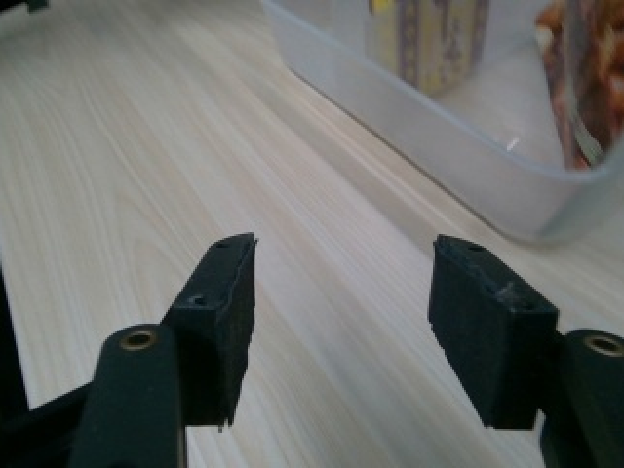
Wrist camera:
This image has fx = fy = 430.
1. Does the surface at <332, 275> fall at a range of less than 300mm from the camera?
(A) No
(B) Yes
B
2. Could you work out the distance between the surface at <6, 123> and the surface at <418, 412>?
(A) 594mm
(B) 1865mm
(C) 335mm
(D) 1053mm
C
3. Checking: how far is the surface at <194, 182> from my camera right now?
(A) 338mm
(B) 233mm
B
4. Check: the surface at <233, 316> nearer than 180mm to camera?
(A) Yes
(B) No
A
